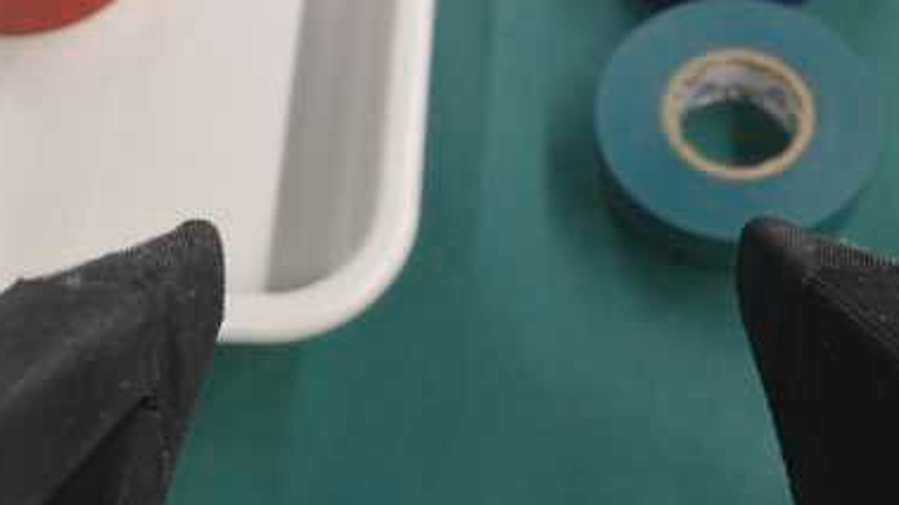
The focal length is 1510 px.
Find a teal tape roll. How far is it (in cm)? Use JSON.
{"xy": [760, 55], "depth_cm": 38.2}
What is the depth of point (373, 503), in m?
0.351
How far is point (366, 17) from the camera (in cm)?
40.2
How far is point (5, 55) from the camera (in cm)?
41.4
